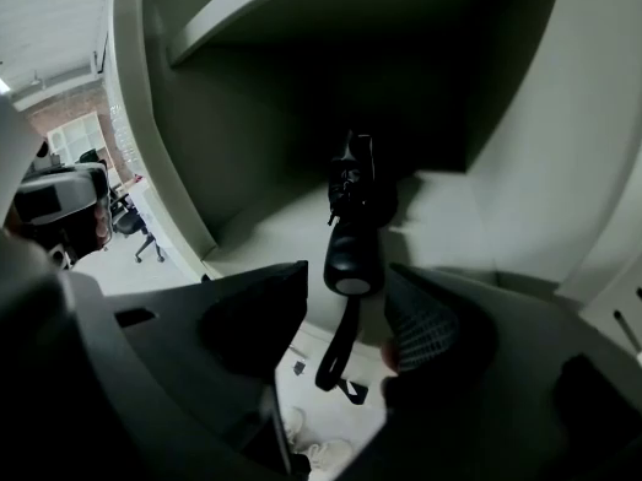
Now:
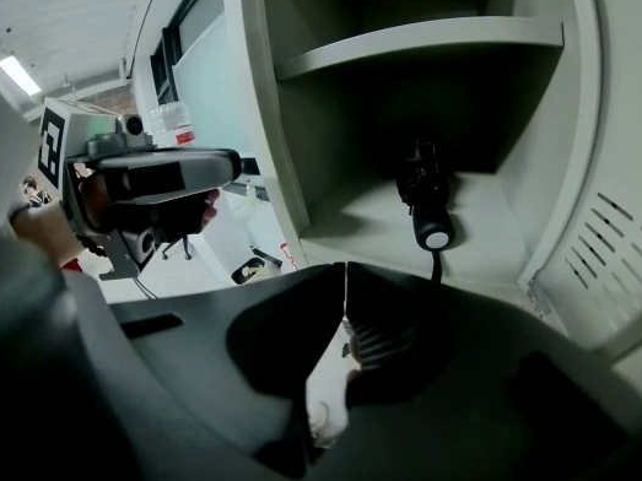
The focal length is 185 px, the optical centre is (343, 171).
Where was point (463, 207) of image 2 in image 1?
[415, 222]
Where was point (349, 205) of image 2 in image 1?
[269, 219]
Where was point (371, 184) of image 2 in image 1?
[303, 191]
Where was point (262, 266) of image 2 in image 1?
hidden
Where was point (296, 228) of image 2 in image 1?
[196, 249]
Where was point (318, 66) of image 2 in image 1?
[197, 39]
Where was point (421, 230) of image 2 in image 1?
[332, 268]
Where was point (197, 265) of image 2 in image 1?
[168, 267]
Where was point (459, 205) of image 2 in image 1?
[412, 219]
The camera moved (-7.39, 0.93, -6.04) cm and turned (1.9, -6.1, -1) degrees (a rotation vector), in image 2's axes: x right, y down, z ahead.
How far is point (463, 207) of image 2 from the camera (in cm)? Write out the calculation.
Same point in image 1: (415, 222)
Lens distortion: too large to triangulate
Depth ≈ 22.9 cm
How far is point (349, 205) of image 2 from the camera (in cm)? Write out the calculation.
Same point in image 1: (269, 219)
Lens distortion: small
Without the rotation = (269, 219) rotated by (-1.9, 6.1, 1) degrees = (290, 223)
Shift in x = 290 - 349 = -59 px
Pixels from centre = 290 - 343 = -53 px
Depth = (focal length × move right - pixels from centre × move ahead) / shift = (185 × (-7.39) - (-53) × (-6.04)) / (-59) = (-1367.15 - 320.12) / (-59) = -1687.27 / (-59) = 28.6 cm
